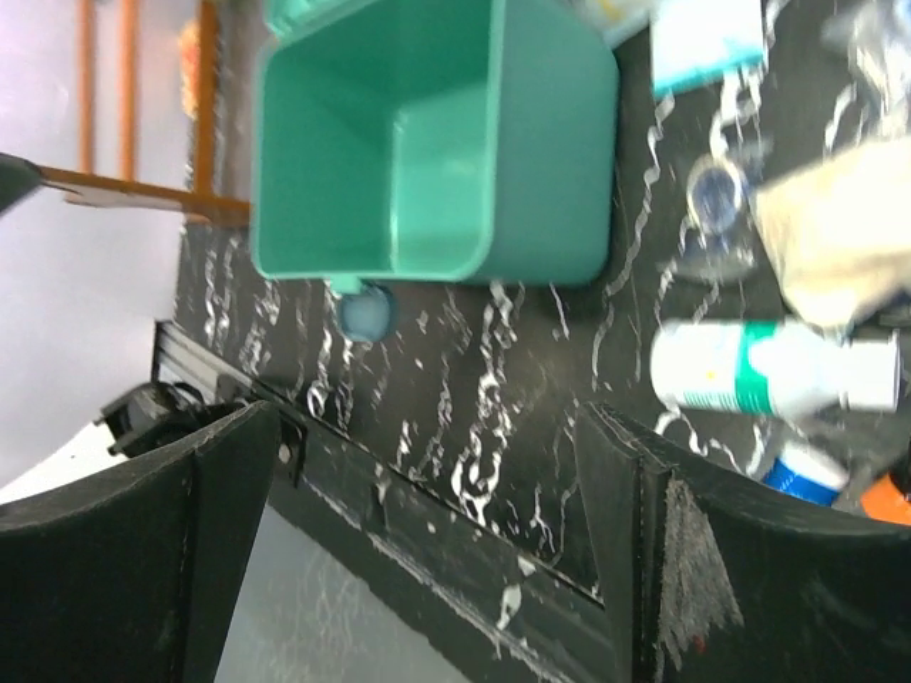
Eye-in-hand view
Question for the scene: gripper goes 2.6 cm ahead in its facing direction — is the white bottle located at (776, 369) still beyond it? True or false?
True.

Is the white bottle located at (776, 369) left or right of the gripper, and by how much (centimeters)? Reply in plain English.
For the fingers to line up with the white bottle located at (776, 369), the hand should shift 15.1 cm right.

